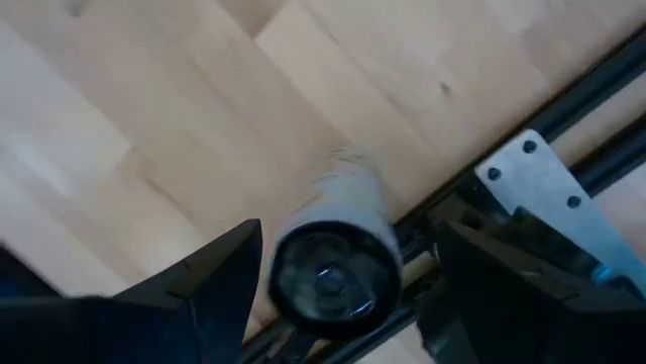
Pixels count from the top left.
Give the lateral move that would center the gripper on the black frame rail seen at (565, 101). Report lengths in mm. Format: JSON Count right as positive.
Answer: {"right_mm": 164}
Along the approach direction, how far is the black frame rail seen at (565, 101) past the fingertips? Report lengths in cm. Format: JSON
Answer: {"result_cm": 14.3}
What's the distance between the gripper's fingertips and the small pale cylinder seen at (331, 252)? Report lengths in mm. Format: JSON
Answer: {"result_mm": 22}
